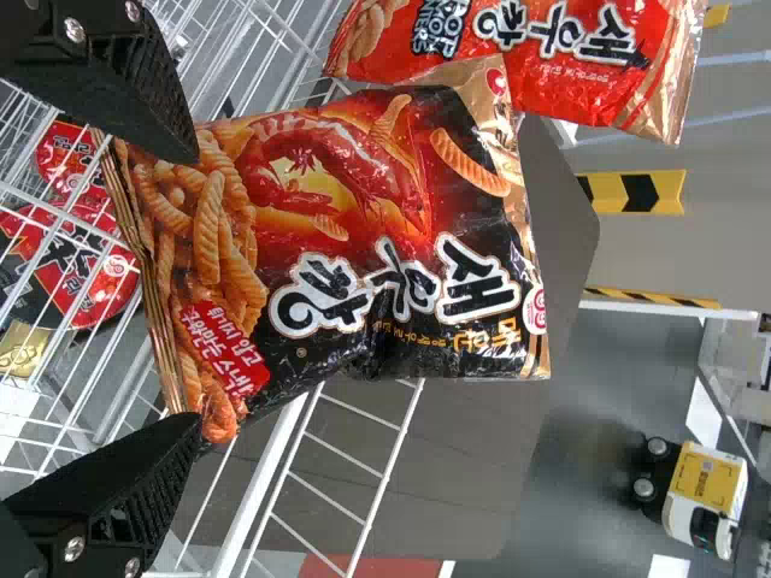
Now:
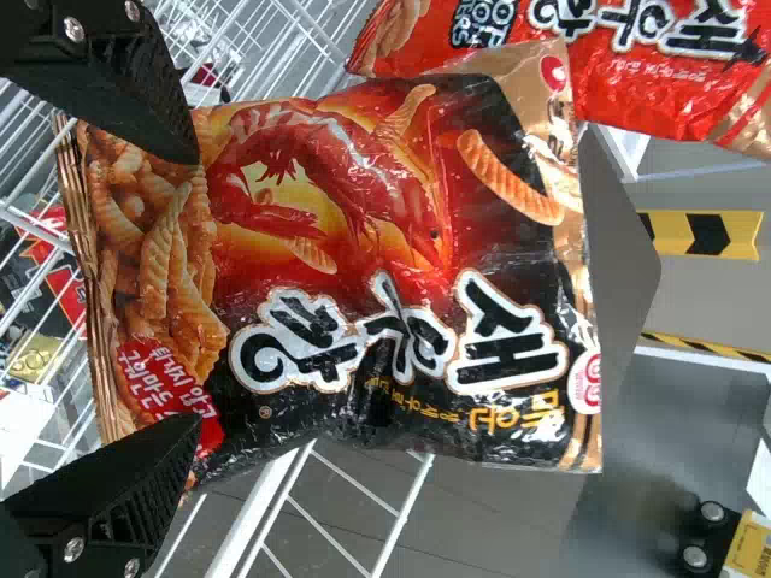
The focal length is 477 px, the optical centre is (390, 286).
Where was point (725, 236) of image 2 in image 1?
[655, 194]
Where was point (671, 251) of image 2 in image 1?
[609, 209]
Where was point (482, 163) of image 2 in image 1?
[449, 153]
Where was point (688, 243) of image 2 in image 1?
[623, 202]
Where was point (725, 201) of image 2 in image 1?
[652, 163]
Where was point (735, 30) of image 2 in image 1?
[627, 43]
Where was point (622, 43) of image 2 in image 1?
[547, 52]
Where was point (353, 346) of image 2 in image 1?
[364, 295]
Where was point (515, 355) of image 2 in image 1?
[483, 293]
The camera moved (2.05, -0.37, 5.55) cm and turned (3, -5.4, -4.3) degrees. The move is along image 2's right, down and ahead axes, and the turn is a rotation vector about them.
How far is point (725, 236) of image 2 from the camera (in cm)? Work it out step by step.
In image 1: (655, 194)
Lens distortion: small
Corrected for the turn = (655, 194) rotated by (-3, 5.4, 4.3) degrees = (721, 238)
Parallax in x = 721 - 725 = -4 px, too small to triangulate
Depth ≈ 123.0 cm
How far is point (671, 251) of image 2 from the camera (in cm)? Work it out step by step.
In image 1: (609, 209)
Lens distortion: small
Corrected for the turn = (609, 209) rotated by (-3, 5.4, 4.3) degrees = (669, 250)
Parallax in x = 669 - 671 = -2 px, too small to triangulate
Depth ≈ 134.7 cm
